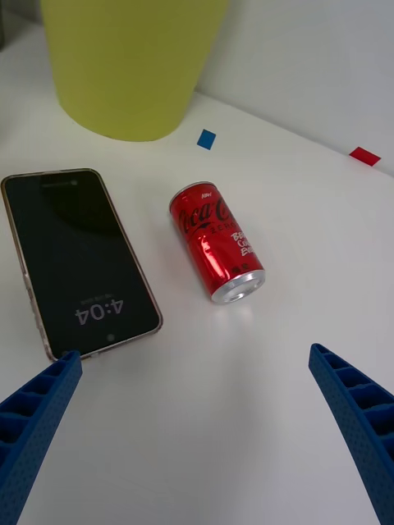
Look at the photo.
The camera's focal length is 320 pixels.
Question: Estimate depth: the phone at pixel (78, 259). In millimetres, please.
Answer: 238 mm

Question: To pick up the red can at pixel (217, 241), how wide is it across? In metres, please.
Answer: 0.053 m

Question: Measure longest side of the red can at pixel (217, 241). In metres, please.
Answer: 0.112 m

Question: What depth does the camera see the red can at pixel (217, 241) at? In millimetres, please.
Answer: 272 mm

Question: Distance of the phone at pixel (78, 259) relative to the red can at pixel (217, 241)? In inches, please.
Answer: 4.4 in

